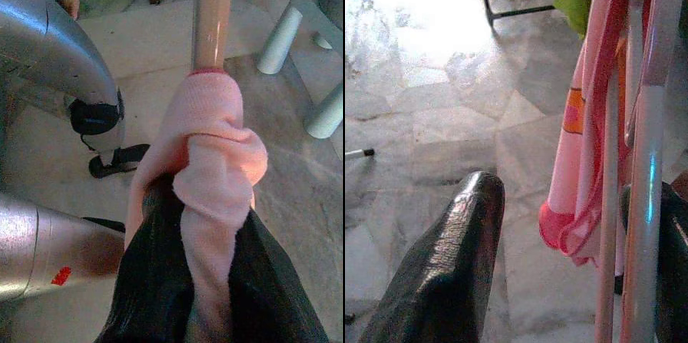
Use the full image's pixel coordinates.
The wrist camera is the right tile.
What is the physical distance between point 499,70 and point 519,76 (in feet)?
0.271

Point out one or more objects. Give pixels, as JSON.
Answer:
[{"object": "hanger", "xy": [647, 174]}]

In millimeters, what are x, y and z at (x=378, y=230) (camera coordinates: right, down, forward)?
(-376, 162, 879)

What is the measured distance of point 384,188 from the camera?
0.937m

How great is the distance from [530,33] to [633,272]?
127.1 centimetres

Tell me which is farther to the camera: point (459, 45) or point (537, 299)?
point (459, 45)

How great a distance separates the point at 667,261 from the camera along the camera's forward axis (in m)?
0.064

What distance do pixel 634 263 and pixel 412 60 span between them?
1300mm

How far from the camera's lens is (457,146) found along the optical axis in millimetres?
975

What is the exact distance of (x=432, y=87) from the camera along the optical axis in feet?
3.683

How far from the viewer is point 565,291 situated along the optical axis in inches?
28.53

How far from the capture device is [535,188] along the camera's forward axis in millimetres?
863

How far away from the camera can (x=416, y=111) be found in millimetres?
1074

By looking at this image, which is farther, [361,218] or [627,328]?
[361,218]

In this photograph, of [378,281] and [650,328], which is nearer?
[650,328]

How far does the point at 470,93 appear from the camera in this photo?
1.082 meters

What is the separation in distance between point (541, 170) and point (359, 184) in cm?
54.3

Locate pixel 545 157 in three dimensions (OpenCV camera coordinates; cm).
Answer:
(8.6, -4.3, 90.9)
